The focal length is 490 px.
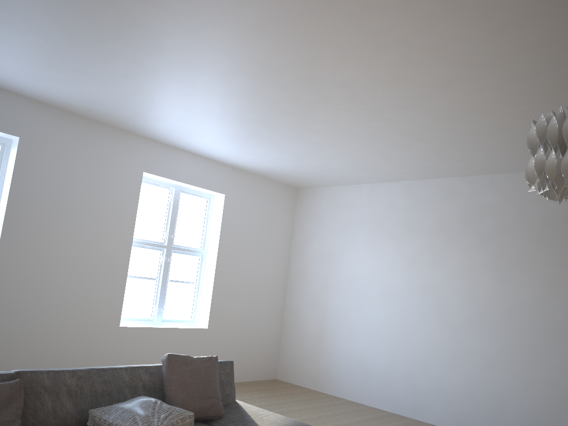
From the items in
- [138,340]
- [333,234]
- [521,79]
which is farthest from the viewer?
[333,234]

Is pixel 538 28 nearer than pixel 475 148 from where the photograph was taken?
Yes

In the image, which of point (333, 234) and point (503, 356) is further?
point (333, 234)

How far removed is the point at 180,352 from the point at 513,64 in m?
4.62

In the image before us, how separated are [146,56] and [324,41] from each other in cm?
130

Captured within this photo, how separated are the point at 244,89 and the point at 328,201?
3354 millimetres

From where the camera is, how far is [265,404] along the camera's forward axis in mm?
5476

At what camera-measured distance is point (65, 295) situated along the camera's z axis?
486cm

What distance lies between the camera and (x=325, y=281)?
6745mm

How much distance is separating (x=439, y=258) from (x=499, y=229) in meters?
0.74

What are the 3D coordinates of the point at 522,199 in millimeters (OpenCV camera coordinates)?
(2510, -225, 5182)

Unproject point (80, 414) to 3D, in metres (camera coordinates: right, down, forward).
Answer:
(-1.07, 1.02, 2.59)

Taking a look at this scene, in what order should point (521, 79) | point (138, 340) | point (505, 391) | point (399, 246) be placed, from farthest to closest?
point (399, 246), point (138, 340), point (505, 391), point (521, 79)

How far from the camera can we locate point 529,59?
2.91 metres

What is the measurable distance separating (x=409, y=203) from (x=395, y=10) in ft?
12.3

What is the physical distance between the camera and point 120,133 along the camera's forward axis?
5315 millimetres

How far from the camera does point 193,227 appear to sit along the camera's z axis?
6.31 meters

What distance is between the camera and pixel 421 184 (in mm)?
6007

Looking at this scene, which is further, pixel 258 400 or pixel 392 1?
pixel 258 400

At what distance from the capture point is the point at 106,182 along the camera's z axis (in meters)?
5.19

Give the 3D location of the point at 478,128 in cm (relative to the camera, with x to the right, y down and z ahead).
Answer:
(163, -77, 412)

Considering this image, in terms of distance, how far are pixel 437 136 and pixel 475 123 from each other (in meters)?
0.43

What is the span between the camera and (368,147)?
4.96 metres
